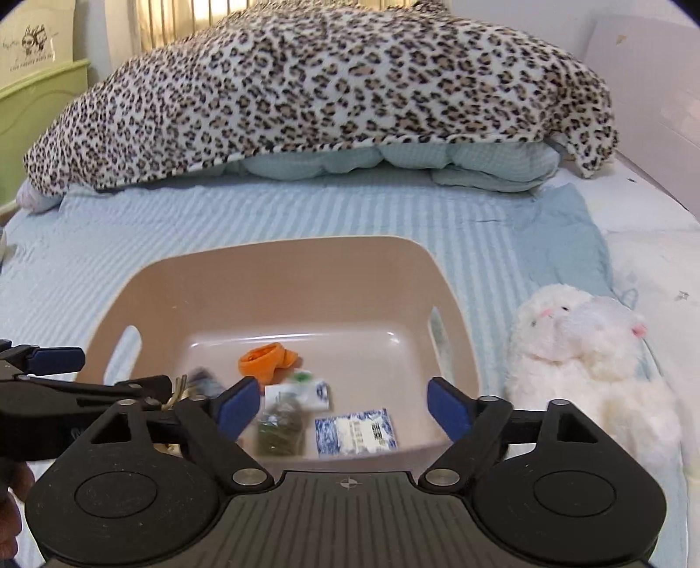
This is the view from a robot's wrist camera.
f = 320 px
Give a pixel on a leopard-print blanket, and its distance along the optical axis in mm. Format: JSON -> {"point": [328, 79], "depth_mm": 471}
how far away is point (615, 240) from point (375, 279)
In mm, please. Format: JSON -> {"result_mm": 450}
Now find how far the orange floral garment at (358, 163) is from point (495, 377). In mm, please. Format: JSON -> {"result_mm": null}
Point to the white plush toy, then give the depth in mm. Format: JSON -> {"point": [591, 350], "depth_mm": 210}
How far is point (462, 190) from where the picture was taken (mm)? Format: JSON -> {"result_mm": 618}
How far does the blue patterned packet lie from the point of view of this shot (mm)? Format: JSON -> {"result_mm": 257}
